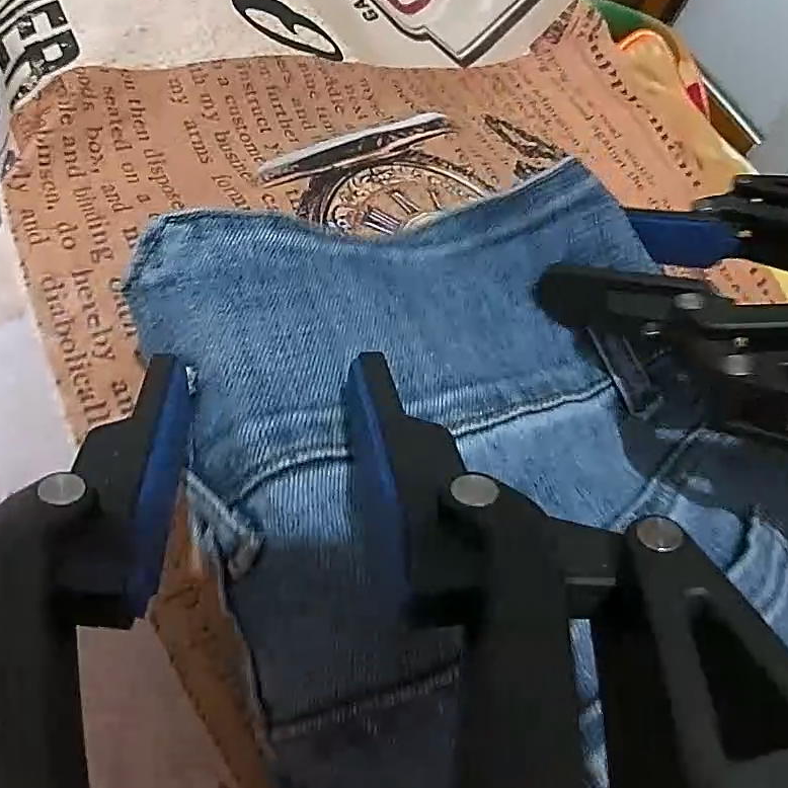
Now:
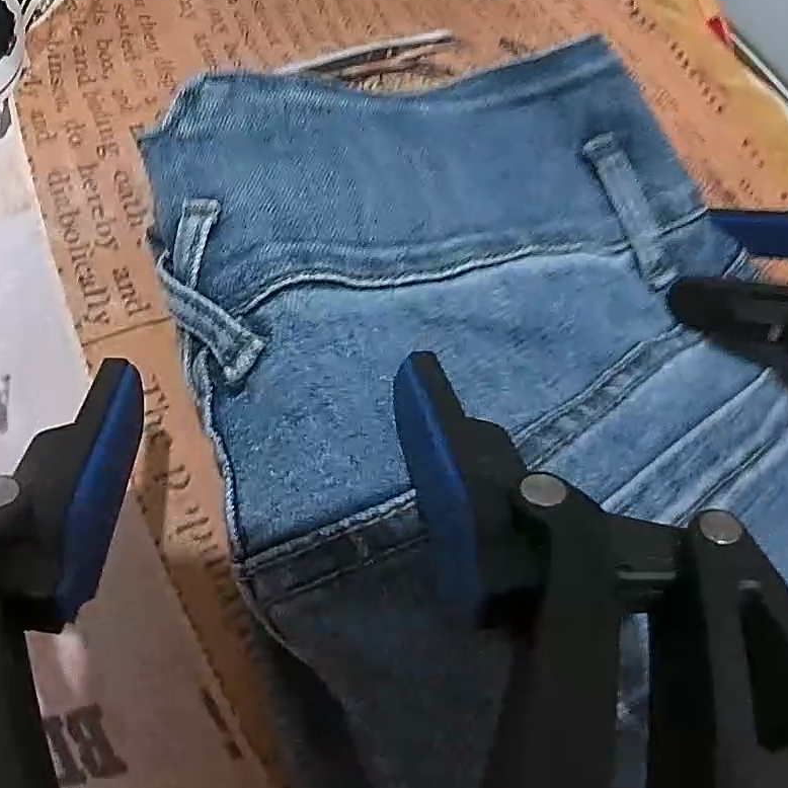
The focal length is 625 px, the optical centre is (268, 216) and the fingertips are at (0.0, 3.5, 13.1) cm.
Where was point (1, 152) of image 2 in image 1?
out of view
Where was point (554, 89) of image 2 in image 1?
[533, 224]
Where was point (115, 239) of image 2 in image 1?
[113, 350]
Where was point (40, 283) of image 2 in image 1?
[38, 395]
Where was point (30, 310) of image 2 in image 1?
[31, 423]
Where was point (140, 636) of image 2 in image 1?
[163, 740]
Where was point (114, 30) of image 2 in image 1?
[104, 117]
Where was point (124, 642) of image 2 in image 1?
[148, 745]
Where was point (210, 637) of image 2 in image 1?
[228, 741]
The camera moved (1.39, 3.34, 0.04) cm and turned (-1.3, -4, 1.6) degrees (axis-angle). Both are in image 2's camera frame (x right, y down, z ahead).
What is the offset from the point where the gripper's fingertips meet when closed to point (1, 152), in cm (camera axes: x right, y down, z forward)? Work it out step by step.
Match in image 1: out of view, so can't triangulate
Depth ≈ 20.9 cm
Right of the camera ≈ -9.6 cm
Down from the camera ≈ -2.3 cm
From the fingertips = (right, down, depth) - fingertips = (-9.6, -2.3, 20.9) - (0.0, 3.5, 13.1) = (-9.6, -5.8, 7.8) cm
Between the fingers? no
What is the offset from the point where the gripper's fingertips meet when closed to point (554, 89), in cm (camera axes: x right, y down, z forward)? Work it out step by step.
Match in image 1: (533, 224)
Lens distortion: too large to triangulate
Depth ≈ 18.9 cm
Right of the camera ≈ 9.5 cm
Down from the camera ≈ -4.2 cm
From the fingertips = (right, down, depth) - fingertips = (9.5, -4.2, 18.9) - (0.0, 3.5, 13.1) = (9.5, -7.7, 5.8) cm
Between the fingers? no
